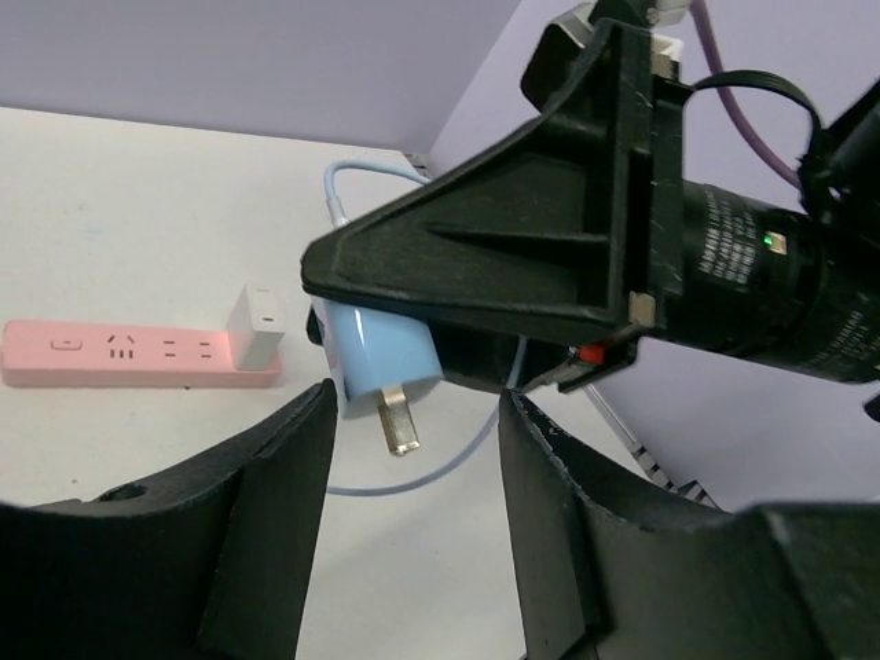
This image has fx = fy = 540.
Find the pink power strip in the camera frame (x right, y down, z forward) and report its coordinates in cm. Answer: -28.5, 1.5, 38.9
What would the camera-frame (x right, y down, z forward) coordinates of the plug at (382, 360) be, in cm, if you shifted the origin to the gripper's fingertips? Answer: -0.8, -1.1, -1.2
